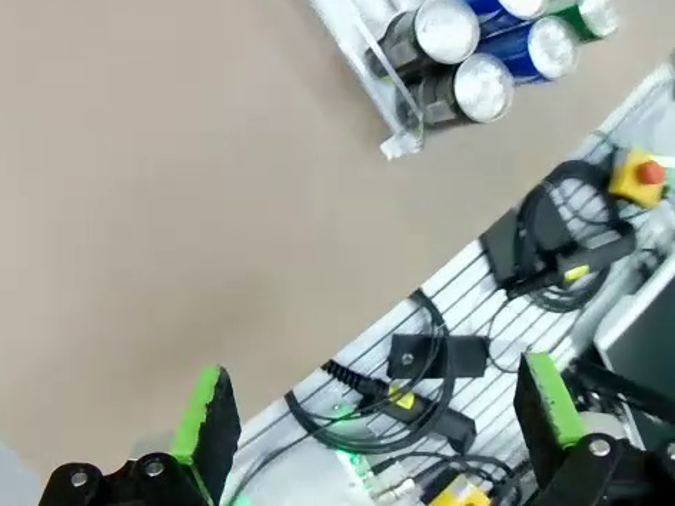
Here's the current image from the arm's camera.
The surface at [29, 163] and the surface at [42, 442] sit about 26.7 centimetres from each other.
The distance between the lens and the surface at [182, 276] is 44.5 centimetres.
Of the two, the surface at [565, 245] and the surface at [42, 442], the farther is the surface at [565, 245].
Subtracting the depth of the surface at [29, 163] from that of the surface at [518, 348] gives 35.4 centimetres.
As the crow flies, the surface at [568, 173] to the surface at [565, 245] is 10.8 centimetres.
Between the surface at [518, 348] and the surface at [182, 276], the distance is 52.1 centimetres.
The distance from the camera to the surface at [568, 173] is 72.3 centimetres.
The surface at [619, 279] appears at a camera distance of 79.0 centimetres.
